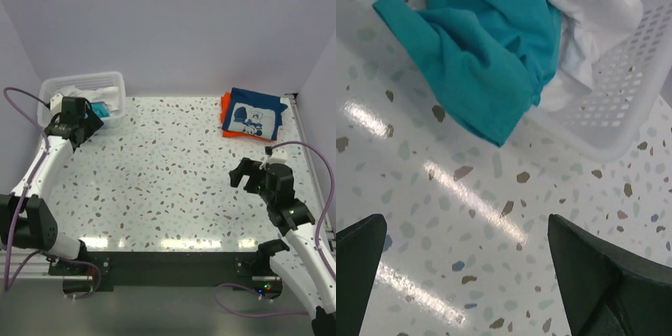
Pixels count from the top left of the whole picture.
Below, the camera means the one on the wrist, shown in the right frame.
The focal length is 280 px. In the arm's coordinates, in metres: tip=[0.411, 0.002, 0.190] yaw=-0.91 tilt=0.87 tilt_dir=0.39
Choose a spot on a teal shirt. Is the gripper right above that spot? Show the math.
Teal shirt: pixel (476, 58)
Where the gripper would land: (424, 193)
Offset right in the picture: about 0.022 m
Offset up in the picture: about 0.108 m
Picture right, in the arm's axes = (cos(yaw), sin(yaw)) = (cos(-0.91), sin(-0.91)) = (0.614, -0.790)
Picture up, in the arm's axes = (-sin(yaw), cos(yaw)) = (0.790, 0.614)
Move = offset right * picture right + offset up * picture up = 0.022 * (0.614, -0.790) + 0.108 * (0.790, 0.614) = (0.099, 0.049) m
Target = tip + move = (0.411, 0.002) + (0.099, 0.049) = (0.510, 0.051) m
Length of the move = sqrt(0.099^2 + 0.049^2) = 0.110 m
Lined up (within 0.02 m)? 0.110 >= 0.02, so no
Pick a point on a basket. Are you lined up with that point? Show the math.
Basket: pixel (634, 94)
Where the gripper would land: (424, 193)
Offset right in the picture: about 0.201 m
Offset up in the picture: about 0.106 m
Picture right, in the arm's axes = (cos(yaw), sin(yaw)) = (cos(-0.91), sin(-0.91)) = (0.614, -0.790)
Picture up, in the arm's axes = (-sin(yaw), cos(yaw)) = (0.790, 0.614)
Move = offset right * picture right + offset up * picture up = 0.201 * (0.614, -0.790) + 0.106 * (0.790, 0.614) = (0.207, -0.094) m
Target = tip + move = (0.411, 0.002) + (0.207, -0.094) = (0.618, -0.092) m
Length of the move = sqrt(0.207^2 + (-0.094)^2) = 0.227 m
Lined up (within 0.02 m)? 0.227 >= 0.02, so no
